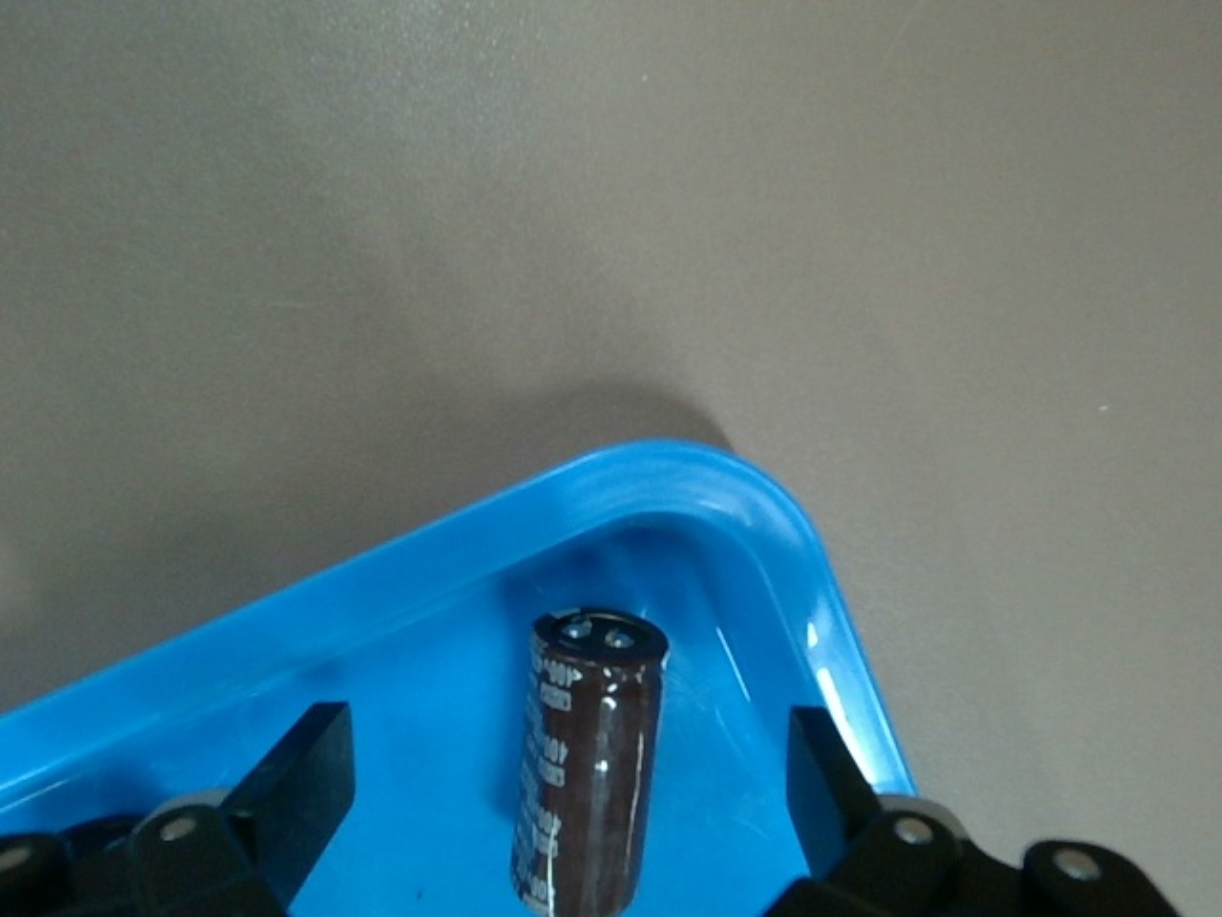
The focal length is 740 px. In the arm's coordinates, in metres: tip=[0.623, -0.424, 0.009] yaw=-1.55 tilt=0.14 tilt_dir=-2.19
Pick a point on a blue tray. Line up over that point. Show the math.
Blue tray: at (96, 744)
Spot straight below the gripper: (570, 746)
Error right in the picture ≈ -0.088 m
Error up in the picture ≈ 0.017 m
Picture right, in the arm's axes = (cos(yaw), sin(yaw)) = (cos(-1.55), sin(-1.55)) = (0.021, -1.000)
Picture up, in the arm's axes = (-sin(yaw), cos(yaw)) = (1.000, 0.021)
Move = error right · picture right + error up · picture up = -0.088 · (0.021, -1.000) + 0.017 · (1.000, 0.021) = (0.015, 0.088) m
Target = tip + move = (0.623, -0.424) + (0.015, 0.088) = (0.638, -0.336) m
Length of the move = √(0.015² + 0.088²) = 0.089 m
Lined up to begin with (within 0.02 m)? 0.089 ≥ 0.02, so no
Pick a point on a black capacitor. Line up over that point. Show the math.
Black capacitor: at (596, 660)
Spot straight below the gripper: (570, 746)
Error right in the picture ≈ 0.005 m
Error up in the picture ≈ 0.029 m
Picture right, in the arm's axes = (cos(yaw), sin(yaw)) = (cos(-1.55), sin(-1.55)) = (0.021, -1.000)
Picture up, in the arm's axes = (-sin(yaw), cos(yaw)) = (1.000, 0.021)
Move = error right · picture right + error up · picture up = 0.005 · (0.021, -1.000) + 0.029 · (1.000, 0.021) = (0.029, -0.004) m
Target = tip + move = (0.623, -0.424) + (0.029, -0.004) = (0.652, -0.428) m
Length of the move = √(0.029² + (-0.004)²) = 0.029 m
Lined up to begin with (within 0.02 m)? 0.029 ≥ 0.02, so no
